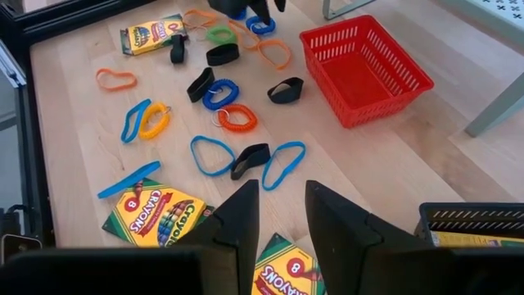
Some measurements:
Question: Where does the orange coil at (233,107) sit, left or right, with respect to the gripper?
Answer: left

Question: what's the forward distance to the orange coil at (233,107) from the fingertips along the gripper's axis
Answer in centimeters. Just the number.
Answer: 27.8

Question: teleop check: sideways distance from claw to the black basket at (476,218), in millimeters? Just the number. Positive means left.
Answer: -192

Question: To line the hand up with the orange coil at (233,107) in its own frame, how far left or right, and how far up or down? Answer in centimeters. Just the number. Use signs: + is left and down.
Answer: 4.9, 2.6

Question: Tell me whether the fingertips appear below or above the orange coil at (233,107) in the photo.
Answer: below

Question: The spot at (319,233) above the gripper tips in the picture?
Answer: no

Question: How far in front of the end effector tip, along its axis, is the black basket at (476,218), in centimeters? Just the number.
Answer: 11.3

